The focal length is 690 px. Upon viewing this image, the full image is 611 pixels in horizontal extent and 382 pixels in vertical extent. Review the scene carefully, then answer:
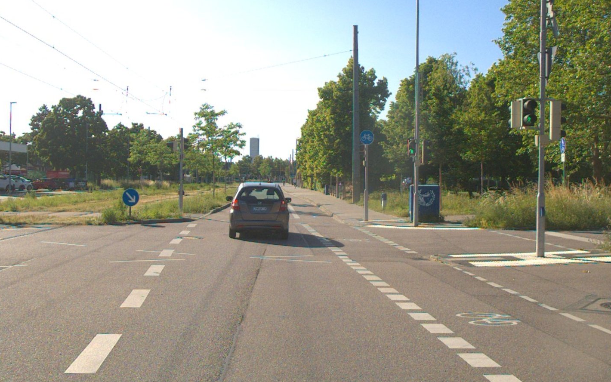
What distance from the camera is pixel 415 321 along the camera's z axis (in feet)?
25.9

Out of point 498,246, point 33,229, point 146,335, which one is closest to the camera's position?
point 146,335

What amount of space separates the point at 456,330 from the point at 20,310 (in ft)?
16.4

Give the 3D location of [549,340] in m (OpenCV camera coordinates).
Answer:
(2.44, 1.42, 7.04)

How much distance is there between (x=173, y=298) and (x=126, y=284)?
4.64 feet

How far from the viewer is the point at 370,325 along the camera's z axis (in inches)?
303

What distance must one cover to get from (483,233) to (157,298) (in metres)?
14.5

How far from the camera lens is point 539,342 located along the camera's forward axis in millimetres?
6949

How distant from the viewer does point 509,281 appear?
37.3 ft

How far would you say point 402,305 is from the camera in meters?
9.02

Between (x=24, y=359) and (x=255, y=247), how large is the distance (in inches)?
447

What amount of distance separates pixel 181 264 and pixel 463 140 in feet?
75.7

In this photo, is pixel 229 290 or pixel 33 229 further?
pixel 33 229

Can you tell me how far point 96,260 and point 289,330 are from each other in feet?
24.3

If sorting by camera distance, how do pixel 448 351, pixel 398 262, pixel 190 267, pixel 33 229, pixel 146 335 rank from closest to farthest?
1. pixel 448 351
2. pixel 146 335
3. pixel 190 267
4. pixel 398 262
5. pixel 33 229

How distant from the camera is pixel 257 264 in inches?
532

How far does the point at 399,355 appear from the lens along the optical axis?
252 inches

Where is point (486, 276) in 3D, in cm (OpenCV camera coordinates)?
(309, 141, 1202)

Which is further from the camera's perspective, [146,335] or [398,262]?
[398,262]

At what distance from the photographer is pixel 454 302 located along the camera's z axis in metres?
9.22

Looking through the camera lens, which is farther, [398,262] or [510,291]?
[398,262]

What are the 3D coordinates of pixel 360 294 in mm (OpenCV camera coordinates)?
(775, 1394, 9885)

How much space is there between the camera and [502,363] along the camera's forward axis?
6098 millimetres
